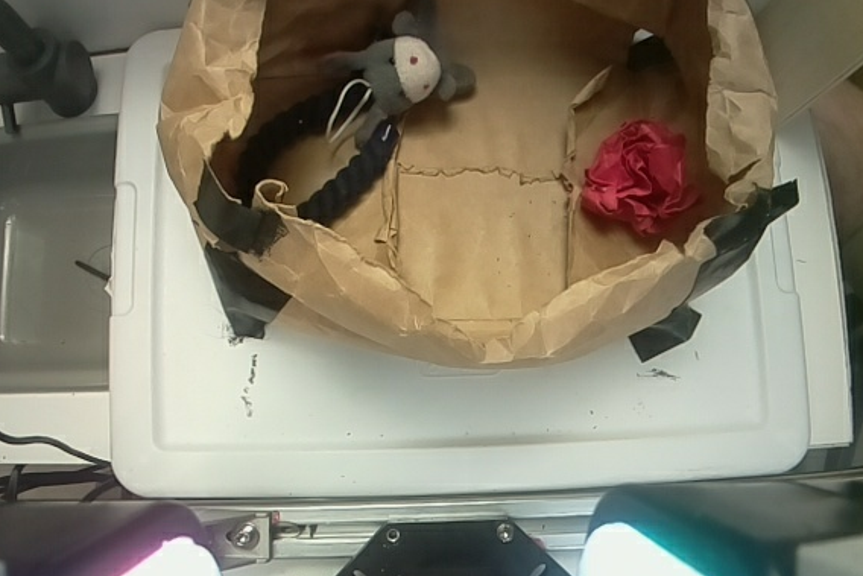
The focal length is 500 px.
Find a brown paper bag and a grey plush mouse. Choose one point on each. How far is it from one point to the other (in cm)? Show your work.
Brown paper bag: at (471, 262), depth ≈ 29.6 cm
Grey plush mouse: at (403, 69), depth ≈ 26.0 cm
Offset in the image plane ≈ 10.5 cm
Depth offset = 29.6 - 26.0 = 3.6 cm
Total distance = √(offset in the image plane² + depth offset²) = √(10.5² + 3.6²) = 11.1 cm
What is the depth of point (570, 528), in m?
0.277
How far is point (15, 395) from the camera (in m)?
0.322
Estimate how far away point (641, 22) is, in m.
0.242
